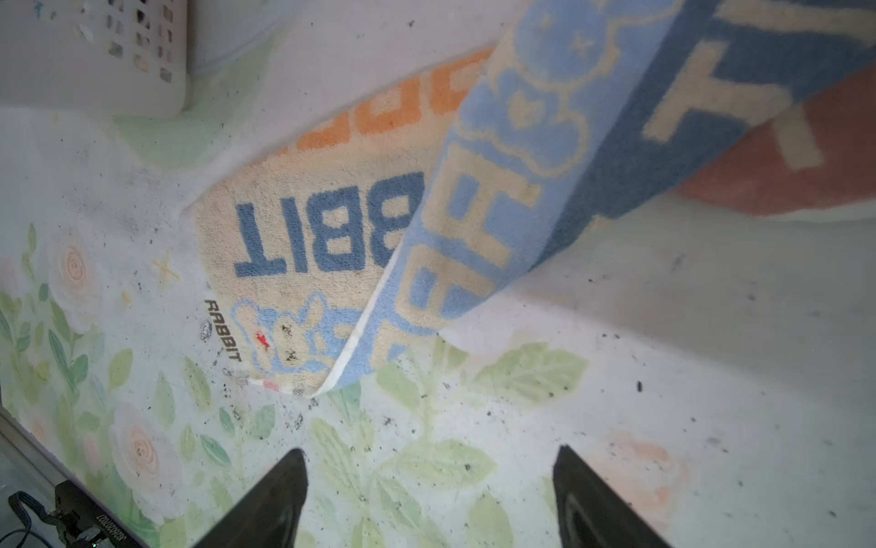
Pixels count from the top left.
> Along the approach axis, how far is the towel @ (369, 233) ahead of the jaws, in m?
0.104
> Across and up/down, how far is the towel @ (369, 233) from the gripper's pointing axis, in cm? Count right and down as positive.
(-3.1, -3.7)
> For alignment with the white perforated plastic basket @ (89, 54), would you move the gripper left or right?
left
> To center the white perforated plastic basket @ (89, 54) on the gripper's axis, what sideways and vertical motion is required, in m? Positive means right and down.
(-0.164, -0.117)
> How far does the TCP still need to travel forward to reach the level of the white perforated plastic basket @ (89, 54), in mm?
124
